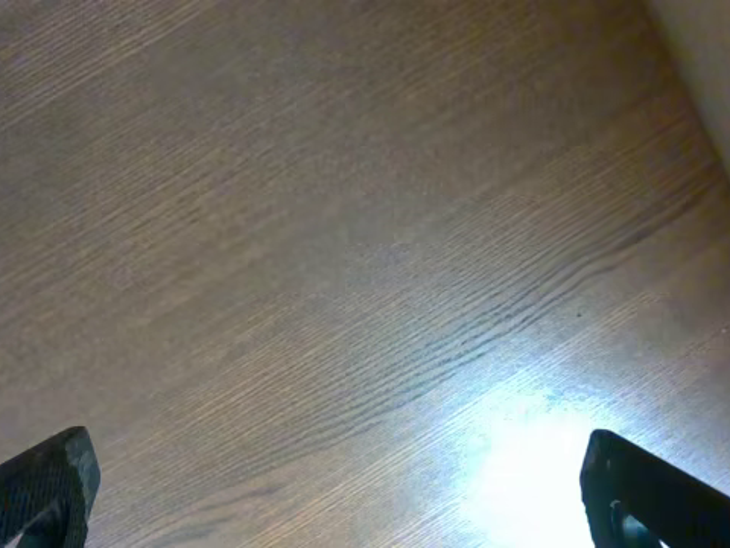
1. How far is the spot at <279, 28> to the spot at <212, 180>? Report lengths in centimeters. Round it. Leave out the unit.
10
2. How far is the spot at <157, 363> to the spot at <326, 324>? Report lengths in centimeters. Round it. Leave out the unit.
11
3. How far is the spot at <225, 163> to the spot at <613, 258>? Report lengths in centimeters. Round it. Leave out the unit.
26
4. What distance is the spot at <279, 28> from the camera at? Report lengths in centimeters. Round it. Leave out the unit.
30
